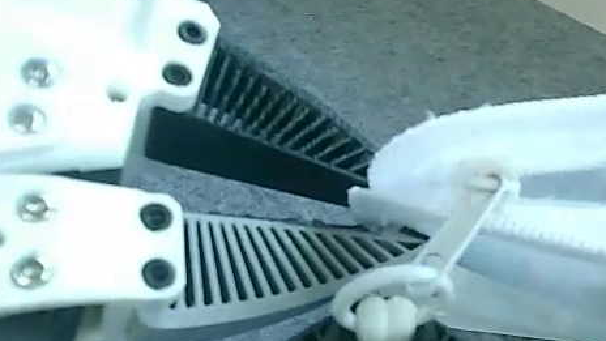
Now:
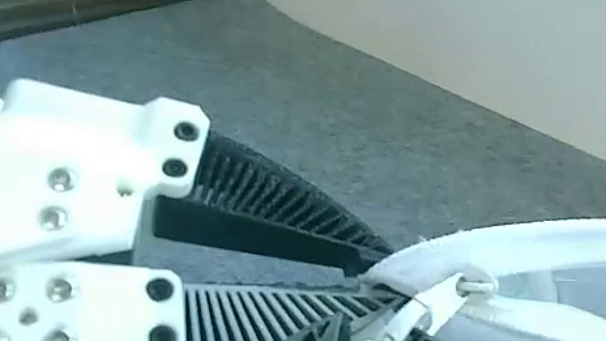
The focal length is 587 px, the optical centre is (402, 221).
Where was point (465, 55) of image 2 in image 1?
out of view
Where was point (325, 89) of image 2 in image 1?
[434, 10]
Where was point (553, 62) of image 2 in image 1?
out of view
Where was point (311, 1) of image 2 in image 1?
out of view
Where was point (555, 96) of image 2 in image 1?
out of view
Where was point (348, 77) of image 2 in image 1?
out of view
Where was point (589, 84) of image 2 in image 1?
out of view
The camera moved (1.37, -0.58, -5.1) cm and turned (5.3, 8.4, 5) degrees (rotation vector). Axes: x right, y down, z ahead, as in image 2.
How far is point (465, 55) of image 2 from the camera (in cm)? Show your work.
In image 1: out of view, so can't triangulate
Depth by eye ≈ 60.0 cm
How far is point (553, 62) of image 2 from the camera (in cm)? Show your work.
In image 1: out of view, so can't triangulate
Depth by eye ≈ 55.0 cm
